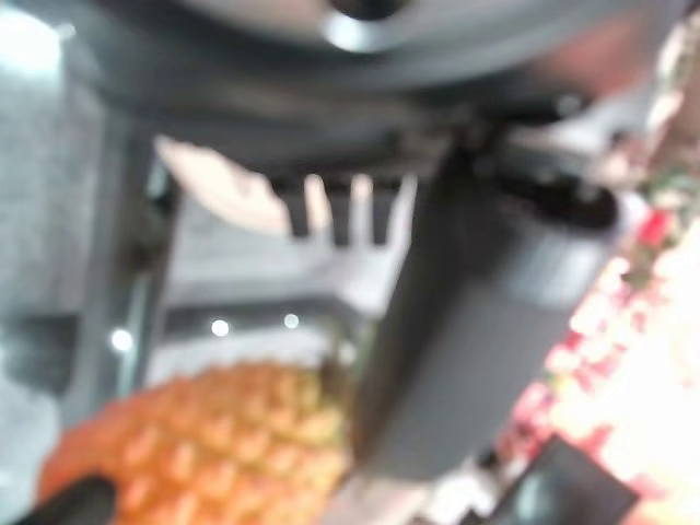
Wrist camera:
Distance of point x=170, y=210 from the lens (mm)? 224
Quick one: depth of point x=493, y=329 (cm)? 7.3
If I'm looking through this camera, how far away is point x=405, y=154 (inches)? 2.5
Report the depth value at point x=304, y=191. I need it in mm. 141
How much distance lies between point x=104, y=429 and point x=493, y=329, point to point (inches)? 6.3
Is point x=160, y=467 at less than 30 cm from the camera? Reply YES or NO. YES
